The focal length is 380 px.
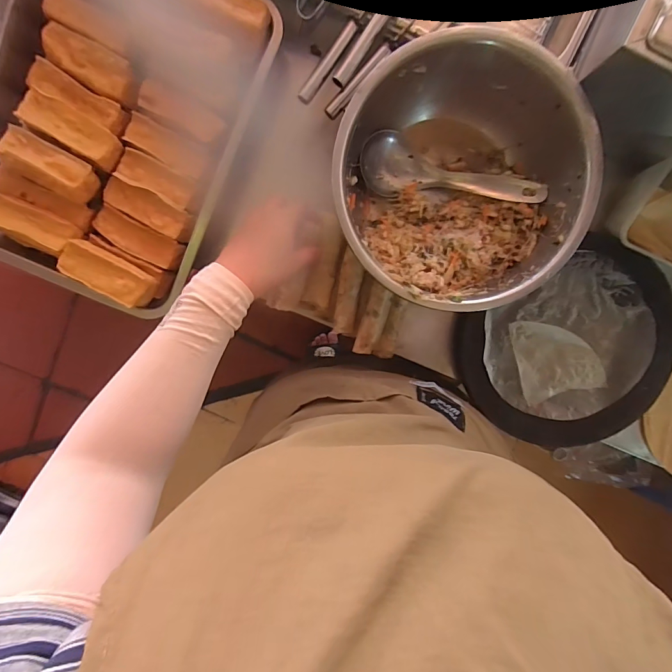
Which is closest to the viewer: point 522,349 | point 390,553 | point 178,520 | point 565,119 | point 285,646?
point 285,646

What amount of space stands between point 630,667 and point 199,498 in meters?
0.195

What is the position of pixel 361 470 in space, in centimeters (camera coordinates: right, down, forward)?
(1.4, 7.6, 21.6)

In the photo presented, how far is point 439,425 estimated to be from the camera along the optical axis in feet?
1.088

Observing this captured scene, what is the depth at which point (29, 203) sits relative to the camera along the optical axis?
453 millimetres

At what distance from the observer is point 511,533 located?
0.182m

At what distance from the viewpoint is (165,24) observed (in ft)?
1.433

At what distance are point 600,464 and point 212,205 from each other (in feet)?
3.541

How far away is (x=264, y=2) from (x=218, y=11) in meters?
0.052

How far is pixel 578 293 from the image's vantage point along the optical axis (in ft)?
1.624

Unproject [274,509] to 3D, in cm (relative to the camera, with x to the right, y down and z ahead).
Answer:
(-3.2, 8.8, 19.6)

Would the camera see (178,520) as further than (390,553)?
Yes

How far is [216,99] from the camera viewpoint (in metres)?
0.454

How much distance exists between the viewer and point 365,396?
37.2cm

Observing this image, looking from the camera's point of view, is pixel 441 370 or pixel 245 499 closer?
pixel 245 499

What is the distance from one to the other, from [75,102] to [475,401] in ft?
2.024

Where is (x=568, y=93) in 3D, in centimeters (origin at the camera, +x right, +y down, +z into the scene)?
(23.8, -24.8, 39.4)

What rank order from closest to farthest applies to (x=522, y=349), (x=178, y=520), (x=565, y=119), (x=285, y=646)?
(x=285, y=646), (x=178, y=520), (x=565, y=119), (x=522, y=349)

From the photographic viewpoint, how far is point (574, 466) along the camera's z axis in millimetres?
922

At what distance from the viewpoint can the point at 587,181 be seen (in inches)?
15.97

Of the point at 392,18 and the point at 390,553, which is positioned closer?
the point at 390,553

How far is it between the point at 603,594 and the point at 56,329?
5.440ft

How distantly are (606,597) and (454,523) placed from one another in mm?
63
